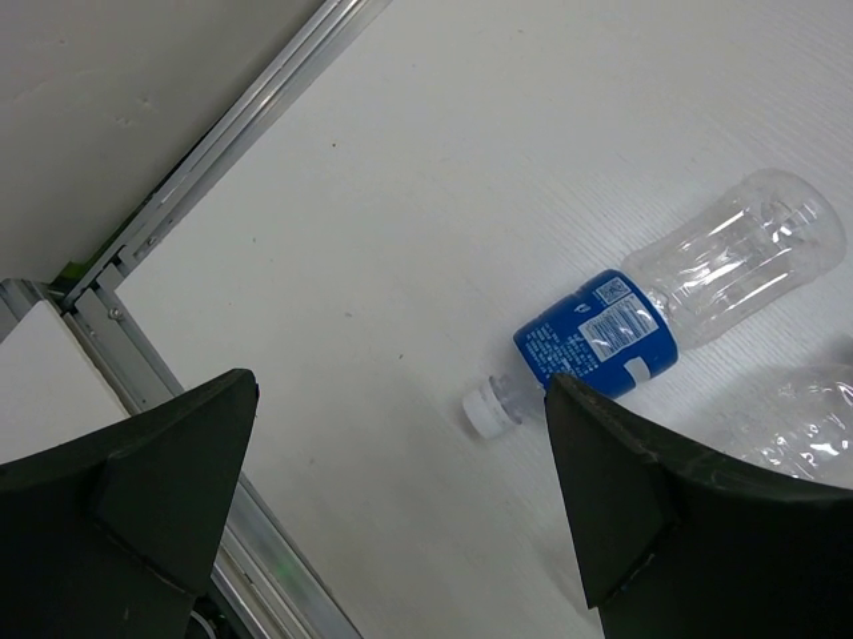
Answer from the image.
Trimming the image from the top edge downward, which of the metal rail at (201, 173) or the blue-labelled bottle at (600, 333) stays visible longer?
The blue-labelled bottle

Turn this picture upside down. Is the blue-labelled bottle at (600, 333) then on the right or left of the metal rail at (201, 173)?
Left

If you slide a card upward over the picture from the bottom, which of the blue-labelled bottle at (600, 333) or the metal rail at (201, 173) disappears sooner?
The blue-labelled bottle

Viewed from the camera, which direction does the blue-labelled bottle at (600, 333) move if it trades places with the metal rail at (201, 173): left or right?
Left

